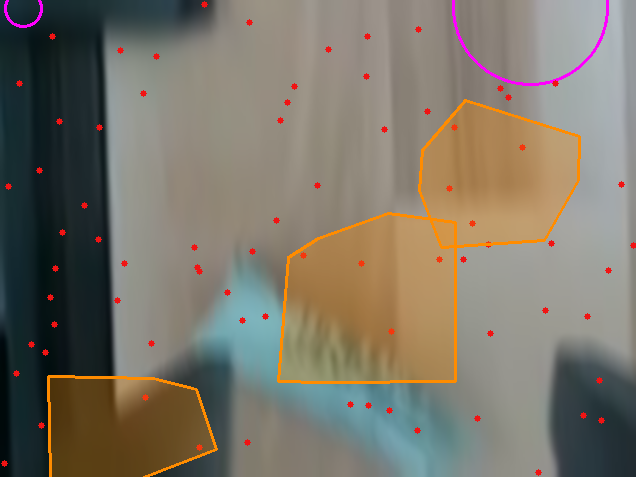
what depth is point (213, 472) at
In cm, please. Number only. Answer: 9.2
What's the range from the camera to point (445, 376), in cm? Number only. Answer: 18.0
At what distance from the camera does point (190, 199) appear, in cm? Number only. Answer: 18.0
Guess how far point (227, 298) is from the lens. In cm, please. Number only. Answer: 17.3
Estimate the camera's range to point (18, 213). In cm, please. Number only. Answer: 18.0
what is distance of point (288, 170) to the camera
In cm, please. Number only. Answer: 17.9
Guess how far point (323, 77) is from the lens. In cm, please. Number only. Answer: 17.8
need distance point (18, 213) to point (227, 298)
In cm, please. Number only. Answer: 4.4
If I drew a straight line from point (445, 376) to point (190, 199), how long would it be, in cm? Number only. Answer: 5.9
